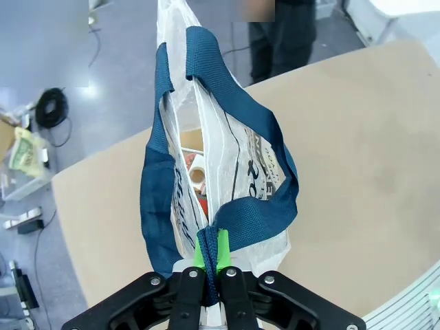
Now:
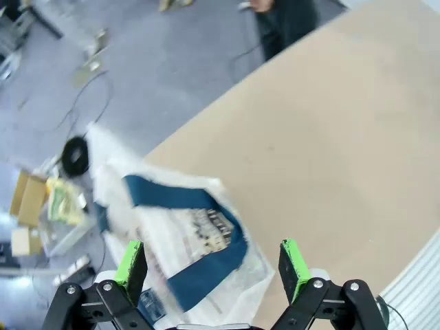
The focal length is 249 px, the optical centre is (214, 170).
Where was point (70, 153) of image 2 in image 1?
[45, 104]
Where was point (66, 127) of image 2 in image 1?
[49, 75]
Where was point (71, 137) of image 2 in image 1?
[50, 88]
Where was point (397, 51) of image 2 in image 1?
[387, 120]
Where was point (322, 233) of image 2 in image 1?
hidden
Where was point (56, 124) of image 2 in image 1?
[41, 69]
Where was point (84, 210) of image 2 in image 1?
[45, 164]
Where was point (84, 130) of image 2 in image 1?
[65, 82]
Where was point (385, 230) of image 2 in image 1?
hidden
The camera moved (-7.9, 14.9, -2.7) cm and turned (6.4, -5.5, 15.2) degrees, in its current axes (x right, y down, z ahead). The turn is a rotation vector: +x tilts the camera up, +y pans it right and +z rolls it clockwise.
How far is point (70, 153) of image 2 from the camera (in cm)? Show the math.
Match in image 1: (45, 104)
Lens distortion: too large to triangulate
Depth by eye ≈ 196.9 cm
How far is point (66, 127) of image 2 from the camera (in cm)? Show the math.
Match in image 1: (49, 75)
Lens distortion: too large to triangulate
Depth by eye ≈ 207.9 cm
